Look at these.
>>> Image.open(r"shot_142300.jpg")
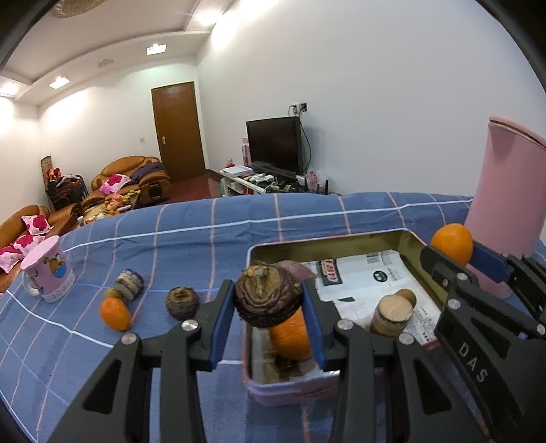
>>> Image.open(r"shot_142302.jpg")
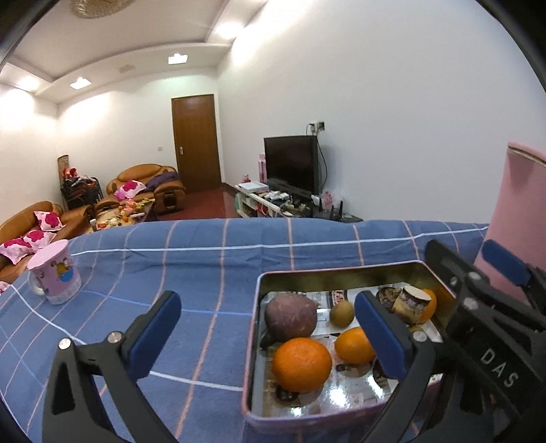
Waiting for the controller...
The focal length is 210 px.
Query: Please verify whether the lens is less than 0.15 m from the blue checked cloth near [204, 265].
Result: no
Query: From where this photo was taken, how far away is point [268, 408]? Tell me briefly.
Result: 0.120 m or so.
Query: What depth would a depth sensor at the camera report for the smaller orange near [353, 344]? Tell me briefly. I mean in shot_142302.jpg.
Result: Around 0.144 m.
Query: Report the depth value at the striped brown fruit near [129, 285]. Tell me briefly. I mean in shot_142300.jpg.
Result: Estimated at 0.209 m.
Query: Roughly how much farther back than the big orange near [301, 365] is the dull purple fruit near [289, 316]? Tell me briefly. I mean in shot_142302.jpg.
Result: 0.034 m behind.
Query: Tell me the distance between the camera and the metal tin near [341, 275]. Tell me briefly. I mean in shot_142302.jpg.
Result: Close to 0.216 m.
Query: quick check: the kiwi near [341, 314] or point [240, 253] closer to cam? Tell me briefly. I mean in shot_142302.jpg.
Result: Closer: the kiwi near [341, 314]
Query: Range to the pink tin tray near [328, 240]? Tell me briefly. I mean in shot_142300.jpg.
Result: Around 0.224 m.
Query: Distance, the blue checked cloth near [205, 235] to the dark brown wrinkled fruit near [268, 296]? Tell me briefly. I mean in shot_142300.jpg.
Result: Approximately 0.191 m.
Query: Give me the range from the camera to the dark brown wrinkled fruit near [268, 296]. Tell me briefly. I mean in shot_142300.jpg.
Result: Estimated at 0.101 m.
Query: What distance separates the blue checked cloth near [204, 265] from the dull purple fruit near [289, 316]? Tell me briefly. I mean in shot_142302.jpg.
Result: Somewhere around 0.149 m.
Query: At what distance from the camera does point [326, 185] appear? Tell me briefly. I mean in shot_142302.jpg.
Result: 1.563 m, roughly.
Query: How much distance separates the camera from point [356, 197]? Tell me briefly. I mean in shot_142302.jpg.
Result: 1.315 m.
